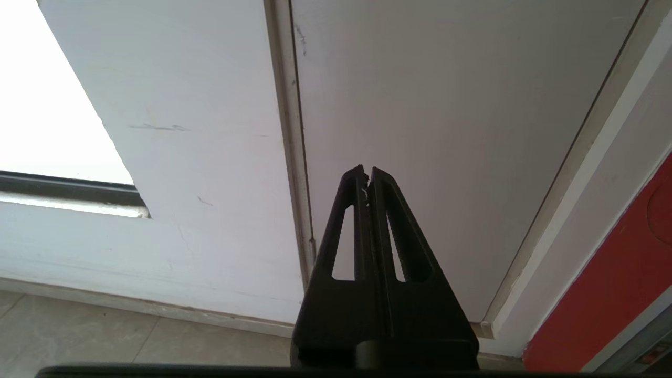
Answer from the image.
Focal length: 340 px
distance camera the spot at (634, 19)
47.5 centimeters
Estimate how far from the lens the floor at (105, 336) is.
123.2 centimeters
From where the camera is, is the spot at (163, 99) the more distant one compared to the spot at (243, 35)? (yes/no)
Yes
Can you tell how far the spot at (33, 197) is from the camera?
98.6 centimeters
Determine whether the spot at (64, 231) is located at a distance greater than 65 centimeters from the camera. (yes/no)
Yes
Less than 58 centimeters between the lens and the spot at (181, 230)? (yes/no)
No
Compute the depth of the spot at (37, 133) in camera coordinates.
88.8 centimeters
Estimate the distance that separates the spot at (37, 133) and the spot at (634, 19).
126.6 centimeters
